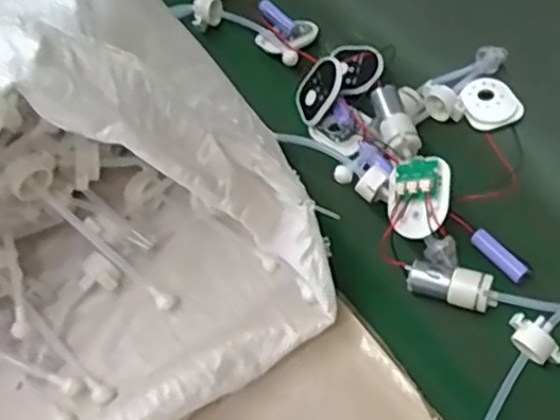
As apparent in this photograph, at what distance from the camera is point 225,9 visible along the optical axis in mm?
744

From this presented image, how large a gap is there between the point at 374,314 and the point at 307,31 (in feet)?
0.998

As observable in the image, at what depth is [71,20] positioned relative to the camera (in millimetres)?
413

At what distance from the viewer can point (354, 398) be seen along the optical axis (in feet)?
1.455

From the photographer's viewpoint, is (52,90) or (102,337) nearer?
(52,90)

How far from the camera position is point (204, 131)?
0.419 m

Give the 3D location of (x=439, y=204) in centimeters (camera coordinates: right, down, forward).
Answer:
(11.4, -0.4, 46.7)

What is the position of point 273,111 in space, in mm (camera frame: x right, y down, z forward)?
(-2, -91, 641)

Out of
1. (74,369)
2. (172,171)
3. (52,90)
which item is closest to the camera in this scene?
(52,90)

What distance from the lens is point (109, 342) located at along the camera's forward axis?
1.658 feet

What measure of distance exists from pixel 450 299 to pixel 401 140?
13.7 cm

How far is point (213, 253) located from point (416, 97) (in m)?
0.221

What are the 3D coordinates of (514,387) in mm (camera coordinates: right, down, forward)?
(155, 117, 422)

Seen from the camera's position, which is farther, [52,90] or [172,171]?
[172,171]

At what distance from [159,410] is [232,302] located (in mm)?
111

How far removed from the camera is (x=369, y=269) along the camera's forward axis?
1.729ft

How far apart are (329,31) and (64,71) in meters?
0.417

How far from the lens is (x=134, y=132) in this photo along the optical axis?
0.367 m

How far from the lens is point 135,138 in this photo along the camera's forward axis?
1.210 ft

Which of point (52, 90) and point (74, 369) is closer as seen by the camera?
point (52, 90)

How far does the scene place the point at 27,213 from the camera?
1.665 feet

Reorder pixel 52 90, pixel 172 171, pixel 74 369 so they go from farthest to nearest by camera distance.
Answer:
pixel 74 369 > pixel 172 171 > pixel 52 90

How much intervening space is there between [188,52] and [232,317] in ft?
0.604
